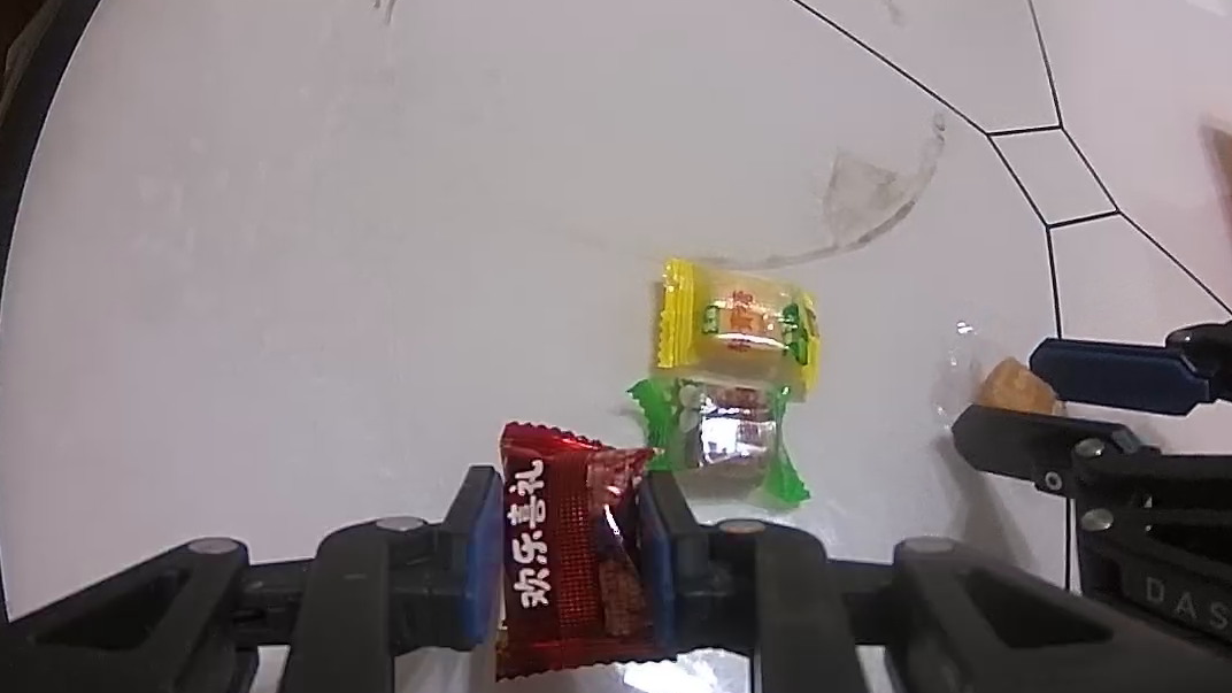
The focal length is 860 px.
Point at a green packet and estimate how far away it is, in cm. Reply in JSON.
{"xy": [722, 431], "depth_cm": 19.7}
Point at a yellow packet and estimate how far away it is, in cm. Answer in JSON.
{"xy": [722, 322], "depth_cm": 21.8}
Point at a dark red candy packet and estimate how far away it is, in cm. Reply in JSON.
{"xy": [575, 602], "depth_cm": 14.2}
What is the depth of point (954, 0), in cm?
34.5
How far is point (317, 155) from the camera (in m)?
0.251
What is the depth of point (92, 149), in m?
0.244
